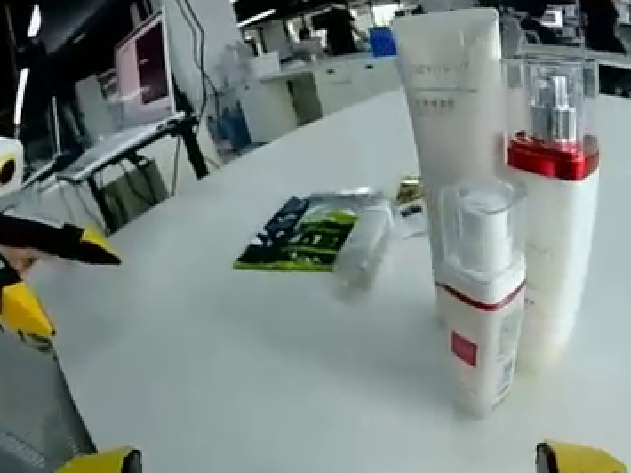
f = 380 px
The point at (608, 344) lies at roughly eighteen centimetres from the camera.
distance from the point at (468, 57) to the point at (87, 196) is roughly one hundred eighty-seven centimetres
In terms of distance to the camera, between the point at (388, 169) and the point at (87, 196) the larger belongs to the point at (87, 196).
